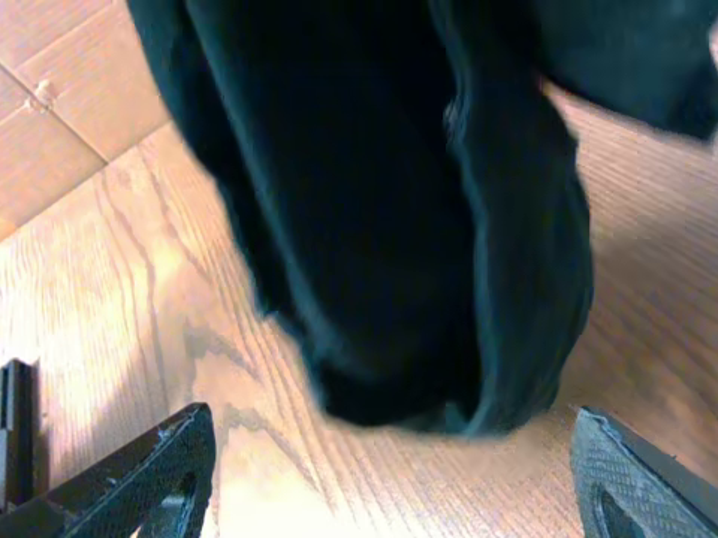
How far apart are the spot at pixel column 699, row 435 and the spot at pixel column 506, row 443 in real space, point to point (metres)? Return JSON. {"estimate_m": 0.098}
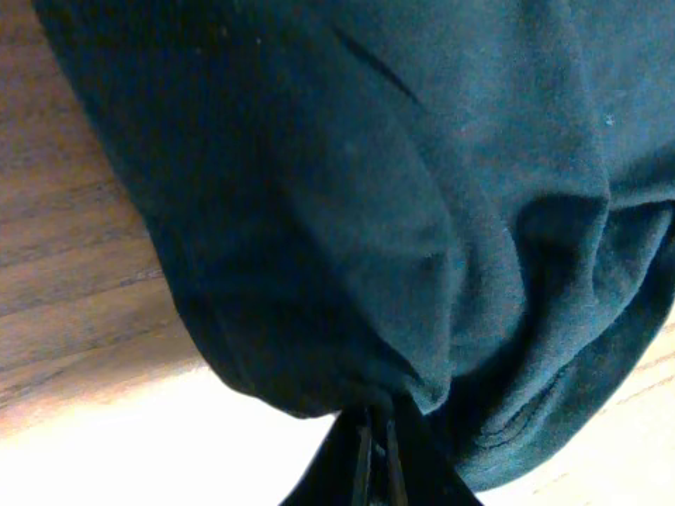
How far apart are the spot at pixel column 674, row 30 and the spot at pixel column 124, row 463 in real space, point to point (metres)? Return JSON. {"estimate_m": 0.173}
